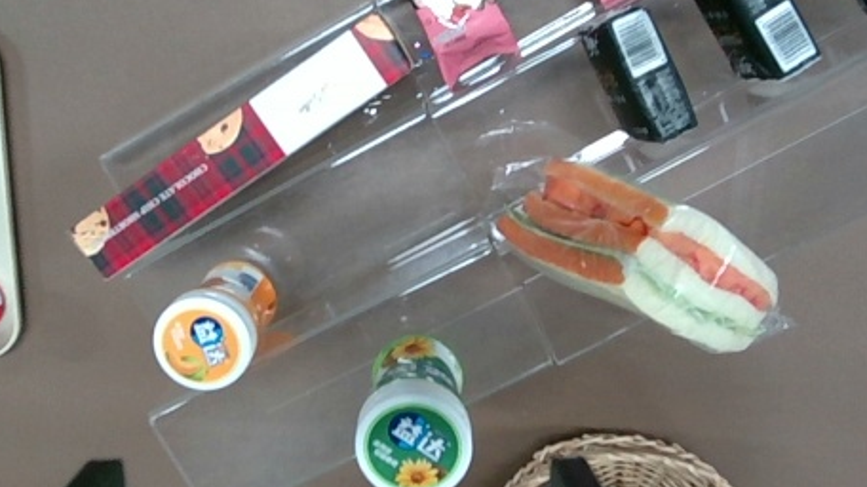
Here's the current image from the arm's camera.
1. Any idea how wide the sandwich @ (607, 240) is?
1.8 in.
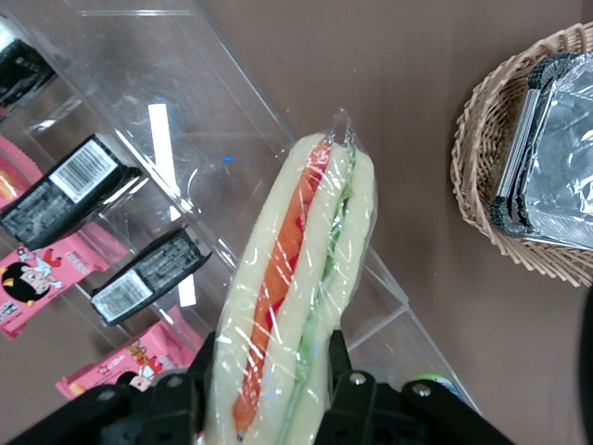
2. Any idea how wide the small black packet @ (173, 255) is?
1.1 in.
